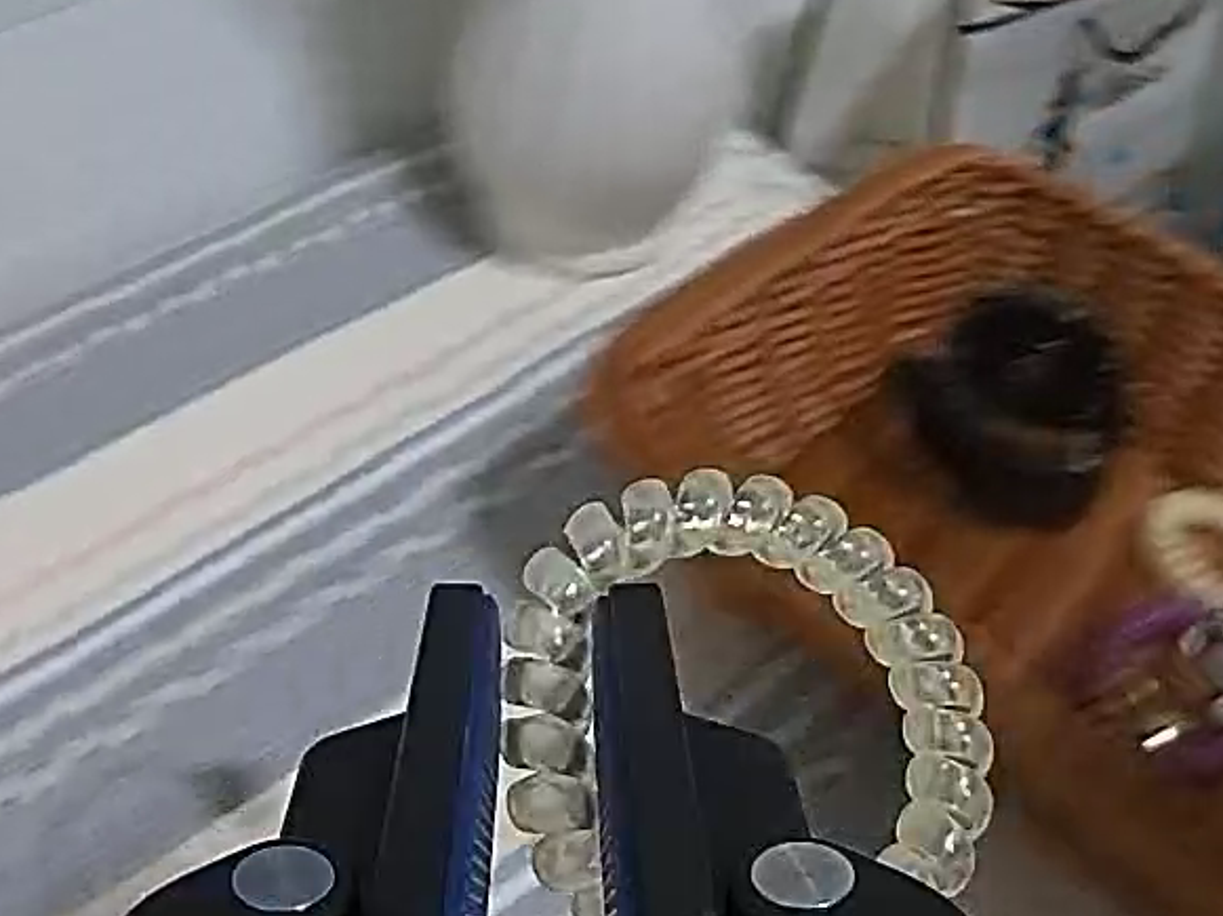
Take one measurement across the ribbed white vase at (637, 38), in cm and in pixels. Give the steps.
Real size ≈ 8.9 cm
Edge pixels: (468, 14), (737, 53)
Size in pixels = sqrt((737 - 468)^2 + (53 - 14)^2) = 272 px
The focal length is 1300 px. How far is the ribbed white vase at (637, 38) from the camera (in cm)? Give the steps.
Depth = focal length * real size / size in pixels = 1300 * 8.9 / 272 = 42.5 cm
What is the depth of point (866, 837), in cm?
28.4
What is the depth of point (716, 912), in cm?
7.7
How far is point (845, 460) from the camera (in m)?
0.37
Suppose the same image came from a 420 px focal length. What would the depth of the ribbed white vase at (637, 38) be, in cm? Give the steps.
Depth = focal length * real size / size in pixels = 420 * 8.9 / 272 = 13.7 cm
